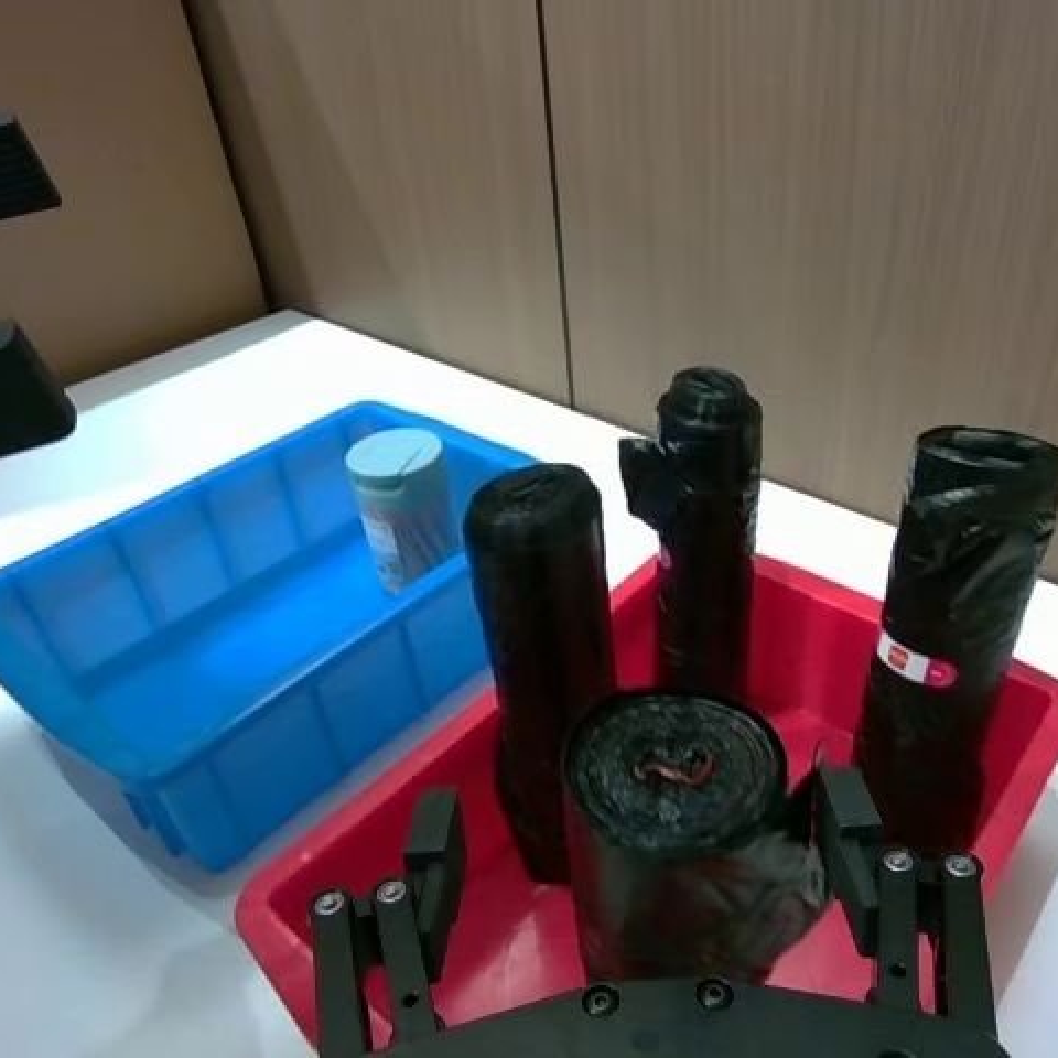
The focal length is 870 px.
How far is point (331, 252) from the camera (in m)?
0.759
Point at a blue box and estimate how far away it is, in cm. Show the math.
Location: (120, 640)
Endpoints: (69, 747), (476, 434)
Span in the image = √((476 - 69)² + (747 - 434)²) = 513 px
Real span ≈ 24.4 cm
Depth = focal length · real span / span in the image = 870 · 24.4 / 513 = 41.4 cm
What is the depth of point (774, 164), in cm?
46.1
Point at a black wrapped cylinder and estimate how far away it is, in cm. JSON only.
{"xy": [679, 847], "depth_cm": 15.9}
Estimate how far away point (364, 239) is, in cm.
72.0
